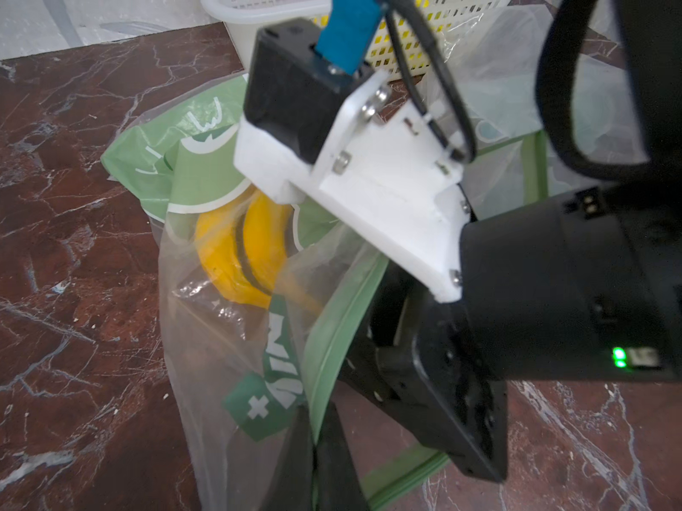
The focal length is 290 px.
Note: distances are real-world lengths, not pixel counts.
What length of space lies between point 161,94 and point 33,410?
0.317m

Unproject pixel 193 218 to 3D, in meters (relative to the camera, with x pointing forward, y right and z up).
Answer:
(0.197, -0.107, 0.025)

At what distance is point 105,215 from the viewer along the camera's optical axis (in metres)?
0.238

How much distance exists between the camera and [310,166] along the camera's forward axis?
0.294ft

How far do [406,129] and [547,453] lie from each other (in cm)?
20.7

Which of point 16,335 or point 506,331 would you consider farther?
point 16,335

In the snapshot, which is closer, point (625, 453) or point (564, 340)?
point (564, 340)

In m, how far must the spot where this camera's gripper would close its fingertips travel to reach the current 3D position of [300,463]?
0.027

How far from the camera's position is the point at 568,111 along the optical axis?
7.9 centimetres

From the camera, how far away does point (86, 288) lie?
205 millimetres

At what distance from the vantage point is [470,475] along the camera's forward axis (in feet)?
0.342

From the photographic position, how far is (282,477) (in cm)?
6.6

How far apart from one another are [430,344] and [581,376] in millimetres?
45

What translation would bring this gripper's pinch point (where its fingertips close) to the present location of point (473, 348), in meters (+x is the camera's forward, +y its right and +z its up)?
(0.005, 0.052, 0.021)

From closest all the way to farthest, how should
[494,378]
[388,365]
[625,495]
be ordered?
1. [388,365]
2. [494,378]
3. [625,495]

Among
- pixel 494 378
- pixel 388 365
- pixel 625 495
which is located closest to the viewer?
pixel 388 365

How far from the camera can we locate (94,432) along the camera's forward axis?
165mm

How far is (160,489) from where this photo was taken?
0.156 metres

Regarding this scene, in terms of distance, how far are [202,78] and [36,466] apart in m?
0.378

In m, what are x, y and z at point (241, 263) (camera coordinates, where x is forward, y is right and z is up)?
(0.197, -0.070, -0.005)

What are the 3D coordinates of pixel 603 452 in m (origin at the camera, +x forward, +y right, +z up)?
(0.192, 0.160, -0.113)

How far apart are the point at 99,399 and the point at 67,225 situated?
15.1 cm

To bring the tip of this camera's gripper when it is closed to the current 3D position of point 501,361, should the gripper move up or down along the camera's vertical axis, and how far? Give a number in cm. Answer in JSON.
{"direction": "up", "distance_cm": 1.8}

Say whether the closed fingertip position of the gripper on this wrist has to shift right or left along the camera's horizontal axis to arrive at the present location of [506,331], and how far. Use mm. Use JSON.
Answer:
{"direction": "right", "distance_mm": 58}

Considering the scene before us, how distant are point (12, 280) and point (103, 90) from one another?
0.239 meters

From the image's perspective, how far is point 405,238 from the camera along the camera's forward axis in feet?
0.291
